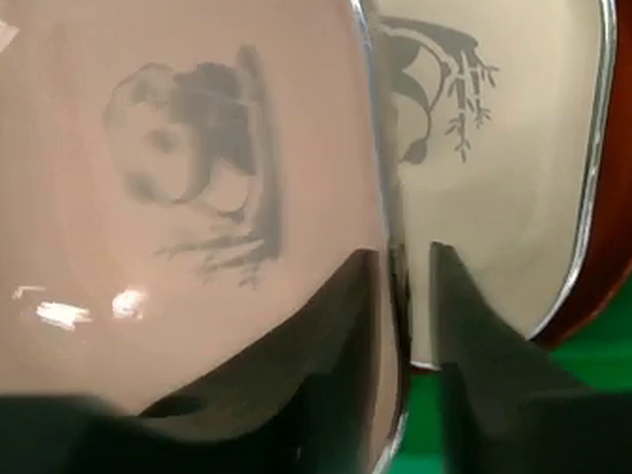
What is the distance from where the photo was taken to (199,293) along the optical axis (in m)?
0.19

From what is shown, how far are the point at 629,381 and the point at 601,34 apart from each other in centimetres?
10.4

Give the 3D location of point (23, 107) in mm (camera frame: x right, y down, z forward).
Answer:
(-74, -33, 199)

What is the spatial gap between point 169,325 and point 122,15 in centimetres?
7.6

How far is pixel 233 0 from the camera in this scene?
0.527 feet

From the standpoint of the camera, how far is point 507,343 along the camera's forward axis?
0.09 metres

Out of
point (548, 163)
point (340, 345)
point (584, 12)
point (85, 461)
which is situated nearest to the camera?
point (85, 461)

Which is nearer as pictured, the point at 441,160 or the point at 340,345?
the point at 340,345

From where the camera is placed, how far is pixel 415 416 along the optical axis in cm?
24.2

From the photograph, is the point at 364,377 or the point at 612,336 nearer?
the point at 364,377

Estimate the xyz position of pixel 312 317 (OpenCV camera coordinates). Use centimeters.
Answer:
(0.0, 1.1, 10.6)

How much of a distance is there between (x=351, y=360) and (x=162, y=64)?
0.10 m

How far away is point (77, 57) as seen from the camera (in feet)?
0.62

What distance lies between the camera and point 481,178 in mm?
206

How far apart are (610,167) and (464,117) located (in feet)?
0.14

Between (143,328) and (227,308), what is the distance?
0.03m

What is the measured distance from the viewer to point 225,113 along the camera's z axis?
0.17m

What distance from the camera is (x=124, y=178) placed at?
0.19 meters

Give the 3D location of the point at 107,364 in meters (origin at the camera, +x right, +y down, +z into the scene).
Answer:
(-0.051, 0.031, 0.197)

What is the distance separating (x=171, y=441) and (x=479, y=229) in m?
0.17

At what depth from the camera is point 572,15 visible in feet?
0.55

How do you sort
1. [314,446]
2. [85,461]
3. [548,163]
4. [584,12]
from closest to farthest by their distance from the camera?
[85,461] < [314,446] < [584,12] < [548,163]

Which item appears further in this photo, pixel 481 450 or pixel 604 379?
pixel 604 379
